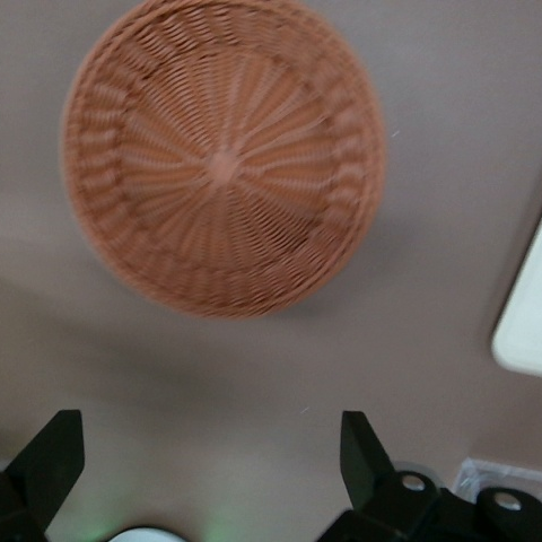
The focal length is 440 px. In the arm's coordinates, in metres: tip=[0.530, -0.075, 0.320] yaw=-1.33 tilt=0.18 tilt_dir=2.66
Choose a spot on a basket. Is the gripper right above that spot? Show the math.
Basket: at (224, 147)
Where the gripper would land: (270, 238)
Gap right in the image ~ -0.045 m
Gap up in the image ~ 0.092 m
Image right, in the arm's axes = (cos(yaw), sin(yaw)) = (cos(-1.33), sin(-1.33)) = (0.238, -0.971)
Image up, in the arm's axes = (-sin(yaw), cos(yaw)) = (0.971, 0.238)
Move = gap right * image right + gap up * image up = -0.045 * (0.238, -0.971) + 0.092 * (0.971, 0.238) = (0.079, 0.066) m
Goal = tip + move = (0.530, -0.075) + (0.079, 0.066) = (0.609, -0.009) m
Length of the move = sqrt(0.079**2 + 0.066**2) = 0.103 m
Lined up (within 0.02 m)? 0.103 >= 0.02, so no
